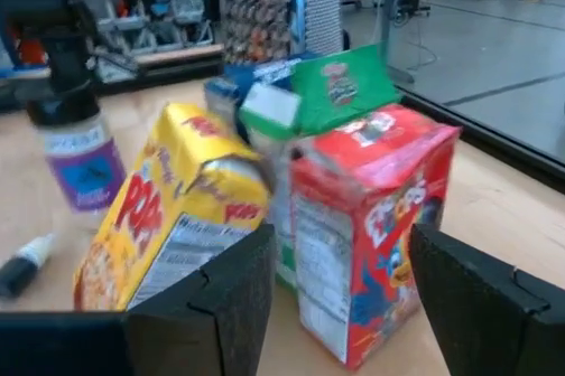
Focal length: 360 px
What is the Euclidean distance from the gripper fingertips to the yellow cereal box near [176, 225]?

2.8 in.

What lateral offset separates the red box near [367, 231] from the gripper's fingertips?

Right by 0.5 in.

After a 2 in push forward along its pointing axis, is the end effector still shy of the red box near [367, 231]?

No.

